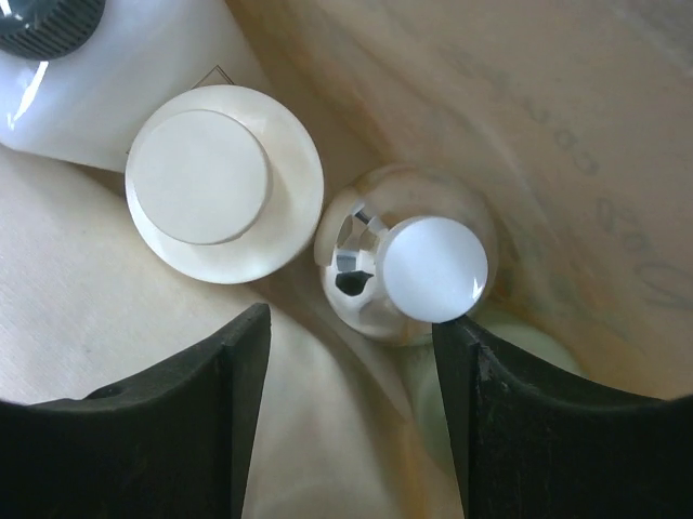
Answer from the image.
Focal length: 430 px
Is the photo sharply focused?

No, it looks somewhat soft, with the background on the right blurry.

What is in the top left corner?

a white bottle with a dark cap

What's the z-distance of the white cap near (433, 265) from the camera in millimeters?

Close to 117 millimetres.

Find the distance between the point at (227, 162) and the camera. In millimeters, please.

I'd estimate 123 millimetres.

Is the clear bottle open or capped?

capped

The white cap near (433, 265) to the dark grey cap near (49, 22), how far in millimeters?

Around 109 millimetres.

